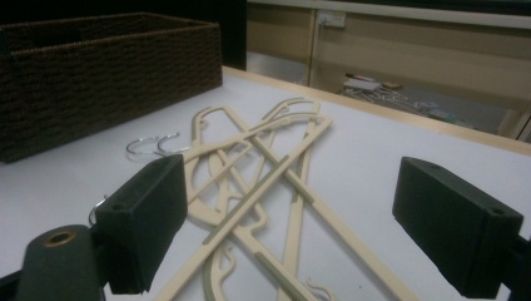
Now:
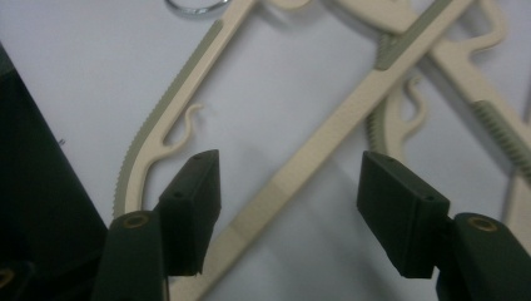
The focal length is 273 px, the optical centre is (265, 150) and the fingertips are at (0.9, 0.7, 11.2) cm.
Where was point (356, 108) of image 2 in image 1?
[191, 265]
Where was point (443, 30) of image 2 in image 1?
[237, 221]
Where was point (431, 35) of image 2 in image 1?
[230, 224]
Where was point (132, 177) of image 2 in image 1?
out of view
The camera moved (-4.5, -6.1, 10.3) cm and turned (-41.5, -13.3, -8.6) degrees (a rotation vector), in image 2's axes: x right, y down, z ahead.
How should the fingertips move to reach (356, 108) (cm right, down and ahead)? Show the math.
Match in image 1: (191, 265)
Lens distortion: small
Without the rotation = (191, 265) rotated by (41.5, 13.3, 8.6) degrees = (259, 50)
Disparity in x = 259 - 356 = -97 px
Pixels from centre = 259 - 265 = -6 px
Depth = (focal length × move right - pixels from centre × move ahead) / disparity = (273 × (-4.5) - (-6) × 10.3) / (-97) = (-1228.5 - (-61.8)) / (-97) = -1166.7 / (-97) = 12.0 cm
Right of the camera = (x - centre x) × depth / focal length = (356 - 265) × 12.0 / 273 = 4.0 cm
Down from the camera = (y - centre y) × depth / focal length = (108 - 150) × 12.0 / 273 = -1.8 cm
Offset = (right, down, depth) - fingertips = (4.0, -1.8, 12.0) - (0.9, 0.7, 11.2) = (3.1, -2.5, 0.8) cm
Is that point where the fingertips would close? no
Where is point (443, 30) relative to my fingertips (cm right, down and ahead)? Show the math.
Match in image 1: (237, 221)
Lens distortion: small
Without the rotation = (237, 221) rotated by (41.5, 13.3, 8.6) degrees = (309, 11)
Disparity in x = 309 - 443 = -134 px
Pixels from centre = 309 - 265 = 44 px
Depth = (focal length × move right - pixels from centre × move ahead) / disparity = (273 × (-4.5) - 44 × 10.3) / (-134) = (-1228.5 - 453.2) / (-134) = -1681.7 / (-134) = 12.6 cm
Right of the camera ≈ 8.4 cm
Down from the camera ≈ -5.5 cm
Offset = (right, down, depth) - fingertips = (8.4, -5.5, 12.6) - (0.9, 0.7, 11.2) = (7.5, -6.2, 1.4) cm
Is that point where the fingertips would close? no
